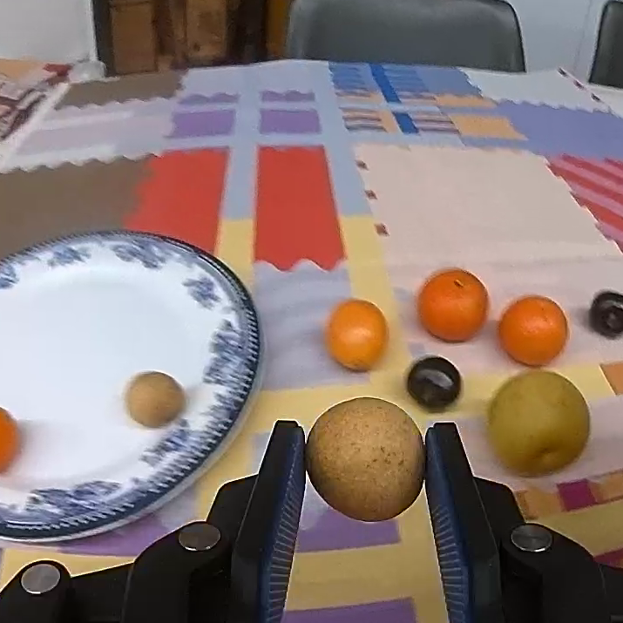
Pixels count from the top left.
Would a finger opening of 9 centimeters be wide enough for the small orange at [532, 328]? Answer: yes
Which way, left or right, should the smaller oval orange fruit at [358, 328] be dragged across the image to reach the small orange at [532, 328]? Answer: right
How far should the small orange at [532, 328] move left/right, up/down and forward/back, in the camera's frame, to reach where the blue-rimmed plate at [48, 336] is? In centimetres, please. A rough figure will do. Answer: left by 27 centimeters, then down by 1 centimeter, then back by 0 centimeters
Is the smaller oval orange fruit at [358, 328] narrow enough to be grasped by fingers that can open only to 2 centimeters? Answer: no
